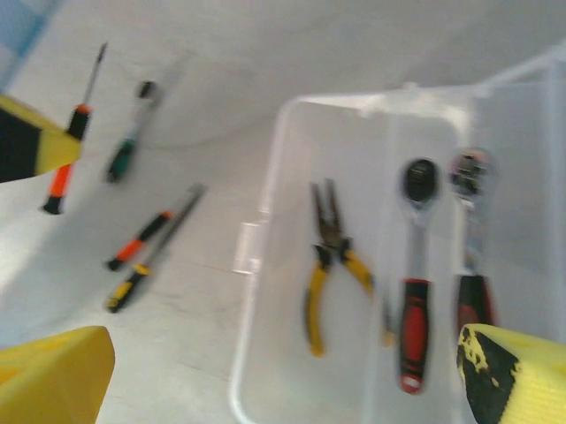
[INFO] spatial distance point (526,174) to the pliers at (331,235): 17.3 cm
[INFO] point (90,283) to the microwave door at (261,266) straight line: Microwave door not visible
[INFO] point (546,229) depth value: 27.6 cm
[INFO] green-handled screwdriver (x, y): (128,150)
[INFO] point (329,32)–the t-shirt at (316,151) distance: Not in view
